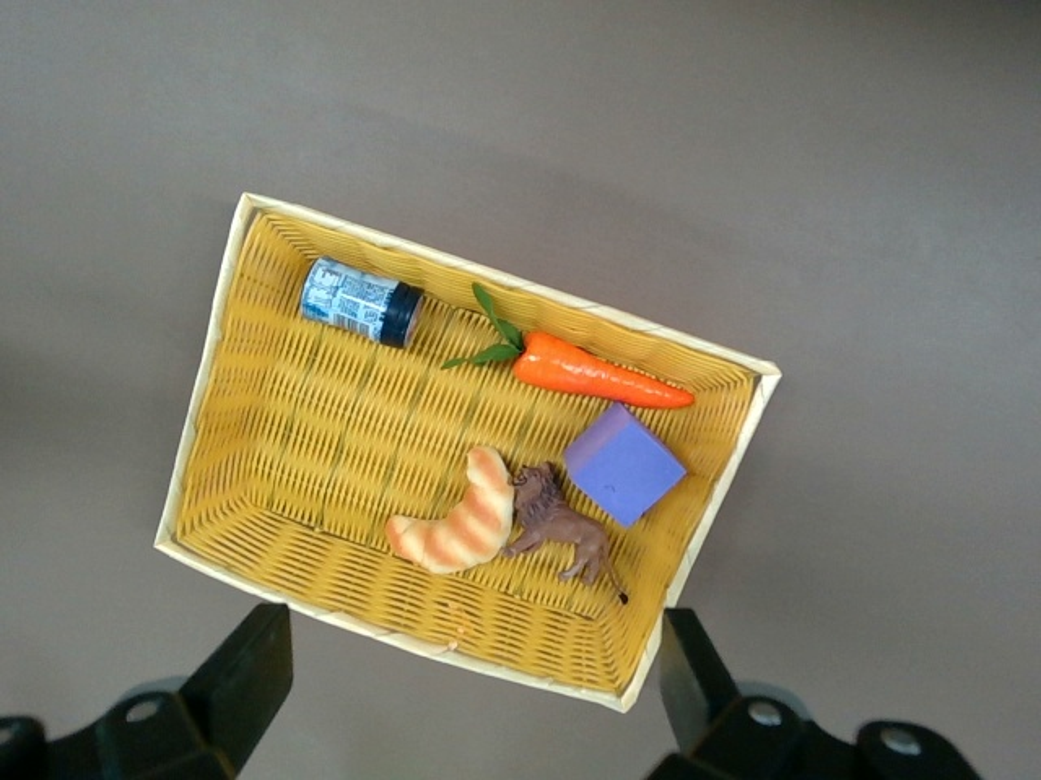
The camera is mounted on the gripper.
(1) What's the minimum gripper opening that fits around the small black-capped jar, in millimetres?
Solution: 43 millimeters
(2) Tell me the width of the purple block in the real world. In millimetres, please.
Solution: 76 millimeters
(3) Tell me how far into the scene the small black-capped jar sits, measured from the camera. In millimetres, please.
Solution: 446 millimeters
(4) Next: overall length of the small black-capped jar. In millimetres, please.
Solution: 81 millimeters
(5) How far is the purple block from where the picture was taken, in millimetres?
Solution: 448 millimeters
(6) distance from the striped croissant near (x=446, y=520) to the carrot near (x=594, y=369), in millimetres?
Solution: 169 millimeters
